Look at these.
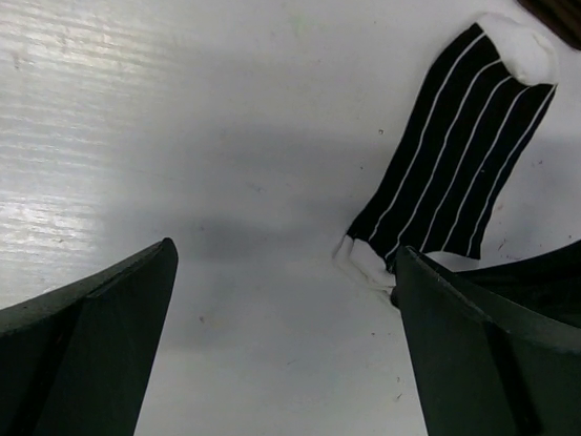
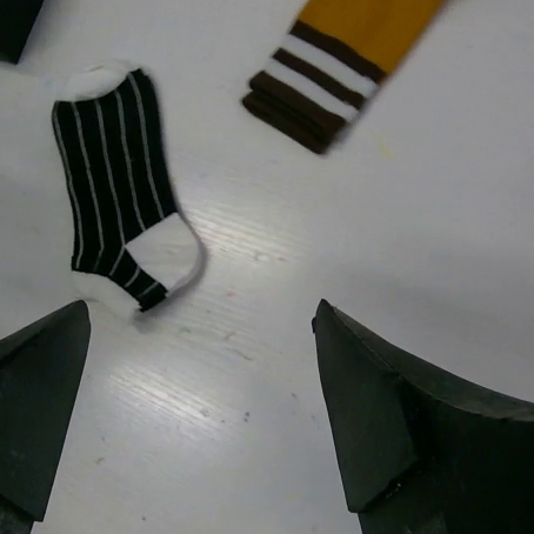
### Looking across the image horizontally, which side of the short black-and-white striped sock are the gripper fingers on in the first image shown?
left

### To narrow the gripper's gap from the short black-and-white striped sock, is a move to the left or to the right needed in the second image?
left

